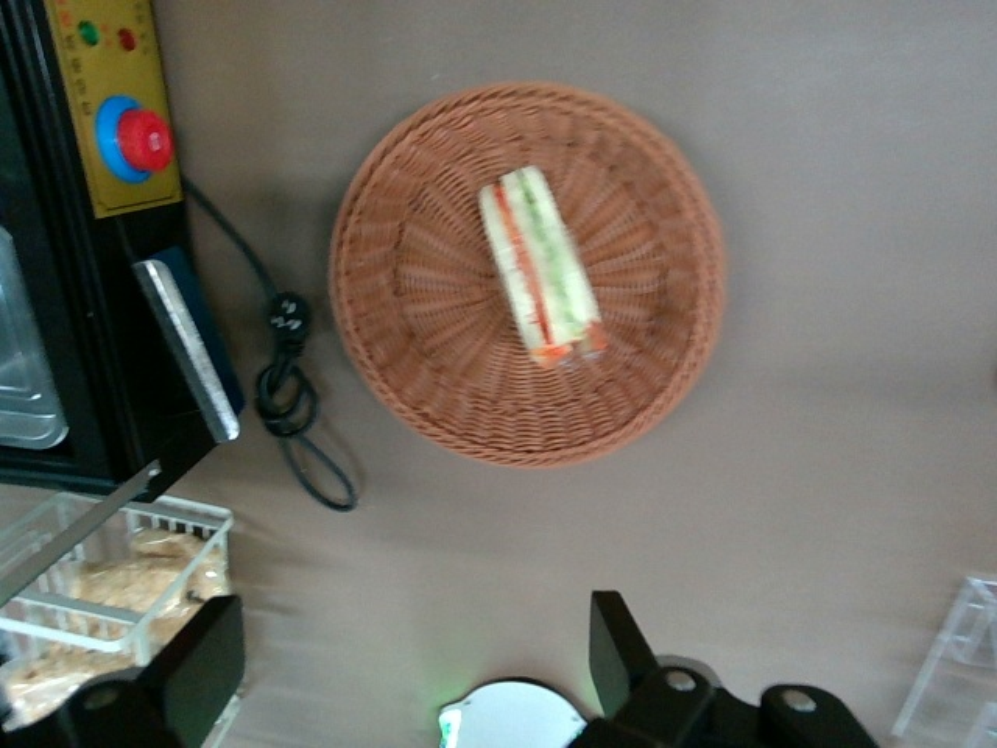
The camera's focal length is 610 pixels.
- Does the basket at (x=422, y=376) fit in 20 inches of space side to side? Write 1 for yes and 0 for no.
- 1
